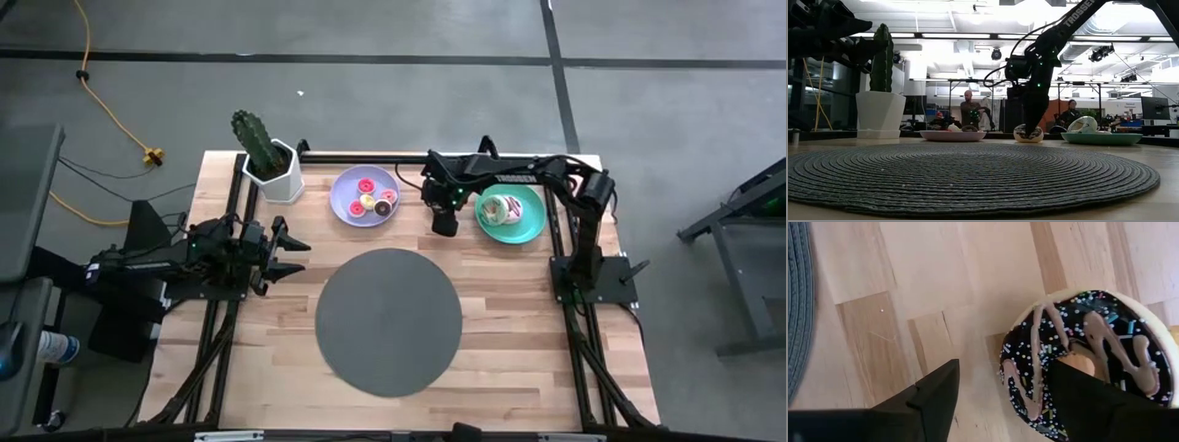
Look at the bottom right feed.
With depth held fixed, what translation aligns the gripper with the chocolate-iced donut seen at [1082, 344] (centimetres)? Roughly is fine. Right 3 centimeters; up 2 centimeters
